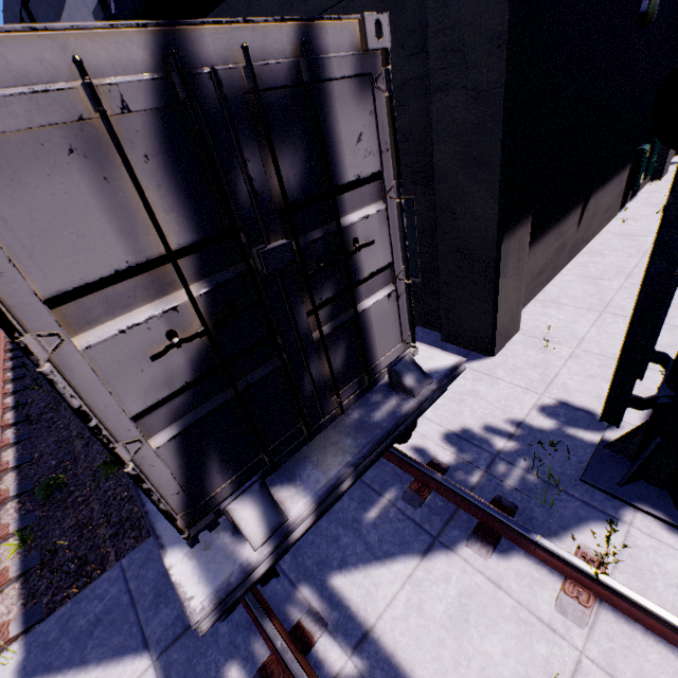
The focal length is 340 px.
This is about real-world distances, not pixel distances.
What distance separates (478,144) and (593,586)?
14.9 ft

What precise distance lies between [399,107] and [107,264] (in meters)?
4.68

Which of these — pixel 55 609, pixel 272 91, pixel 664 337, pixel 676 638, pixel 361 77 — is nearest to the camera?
pixel 272 91

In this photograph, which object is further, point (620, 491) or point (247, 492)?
point (620, 491)

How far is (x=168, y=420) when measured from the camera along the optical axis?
6.57 ft

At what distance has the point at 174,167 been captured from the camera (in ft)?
5.34

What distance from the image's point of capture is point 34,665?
3.18 meters

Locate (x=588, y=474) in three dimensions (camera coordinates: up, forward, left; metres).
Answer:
(-1.43, 3.58, -2.63)

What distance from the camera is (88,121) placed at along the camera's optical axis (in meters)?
1.38

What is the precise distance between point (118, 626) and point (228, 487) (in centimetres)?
241

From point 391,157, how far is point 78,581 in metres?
5.49

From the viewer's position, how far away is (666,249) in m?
2.26

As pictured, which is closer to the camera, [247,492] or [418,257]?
[247,492]

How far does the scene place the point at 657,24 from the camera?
22.9ft

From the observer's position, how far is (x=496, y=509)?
332 cm

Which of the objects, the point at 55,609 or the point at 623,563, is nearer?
the point at 623,563

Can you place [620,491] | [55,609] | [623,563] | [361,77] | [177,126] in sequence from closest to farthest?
[177,126]
[361,77]
[623,563]
[620,491]
[55,609]

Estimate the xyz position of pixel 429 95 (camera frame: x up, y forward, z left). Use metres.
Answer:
(3.13, 4.36, -1.16)

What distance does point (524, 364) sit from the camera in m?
5.18

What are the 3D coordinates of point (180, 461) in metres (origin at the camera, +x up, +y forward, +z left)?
(-0.76, 2.10, 0.98)

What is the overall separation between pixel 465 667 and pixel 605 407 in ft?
8.01

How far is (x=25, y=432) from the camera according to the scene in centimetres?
629

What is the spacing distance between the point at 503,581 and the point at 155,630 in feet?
10.7
